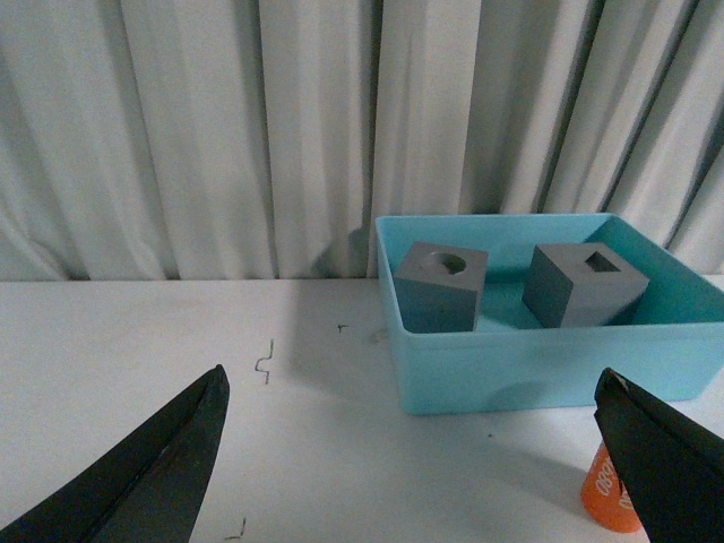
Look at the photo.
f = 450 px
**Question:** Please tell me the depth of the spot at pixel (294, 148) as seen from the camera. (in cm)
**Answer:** 50.8 cm

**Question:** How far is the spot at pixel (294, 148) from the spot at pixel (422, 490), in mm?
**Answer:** 370 mm

